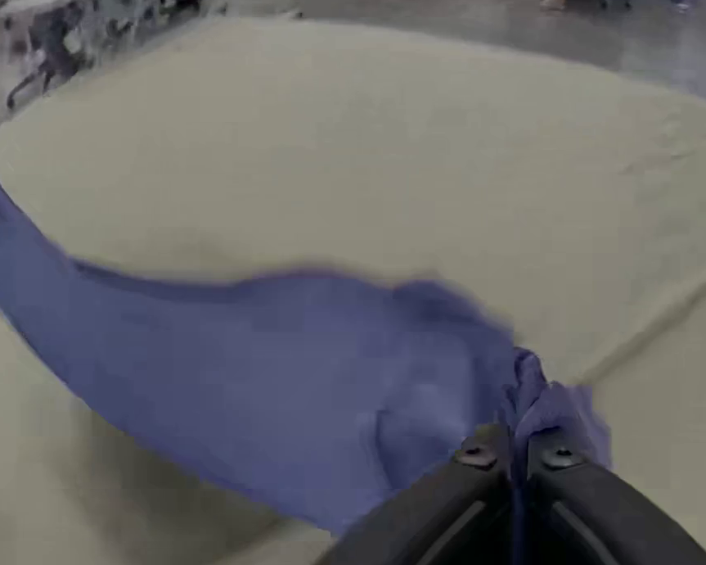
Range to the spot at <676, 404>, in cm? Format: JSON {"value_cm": 35.9}
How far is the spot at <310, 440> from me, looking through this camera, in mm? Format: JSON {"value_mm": 364}
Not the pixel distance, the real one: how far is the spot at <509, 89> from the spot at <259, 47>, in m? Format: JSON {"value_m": 0.688}
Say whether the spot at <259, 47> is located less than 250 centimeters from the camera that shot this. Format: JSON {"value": true}
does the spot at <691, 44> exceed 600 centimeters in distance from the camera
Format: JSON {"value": false}
